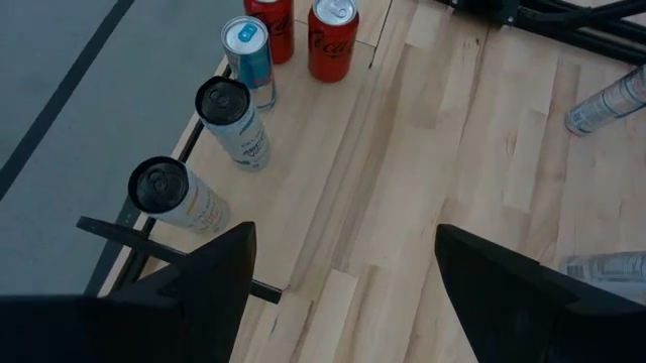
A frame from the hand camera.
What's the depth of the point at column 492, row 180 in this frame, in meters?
The depth is 0.531 m.
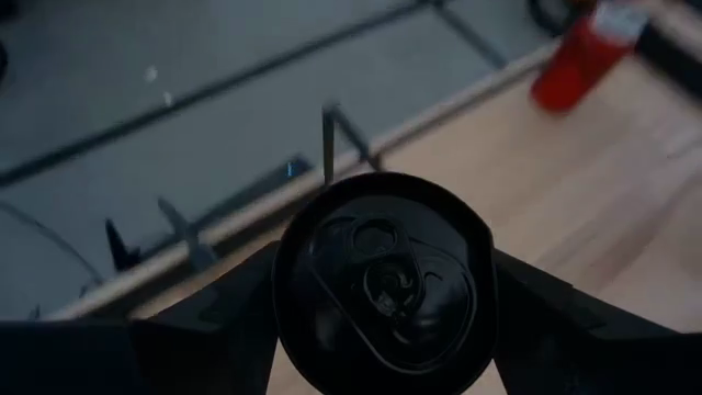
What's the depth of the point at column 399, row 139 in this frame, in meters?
The depth is 0.471 m.
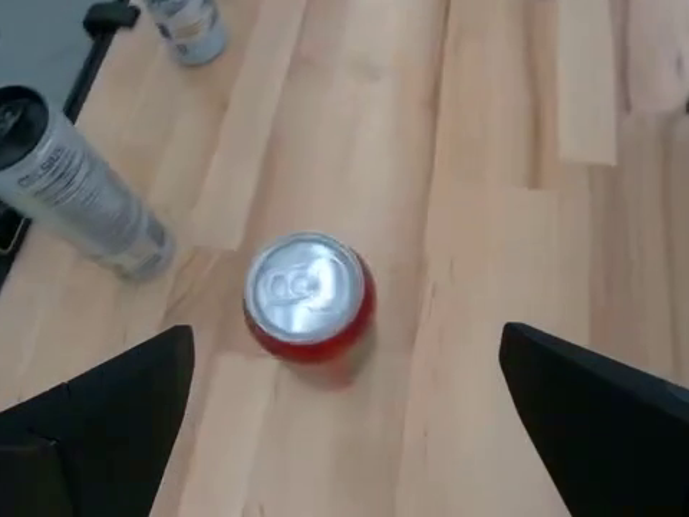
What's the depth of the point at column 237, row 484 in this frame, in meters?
The depth is 0.294 m.
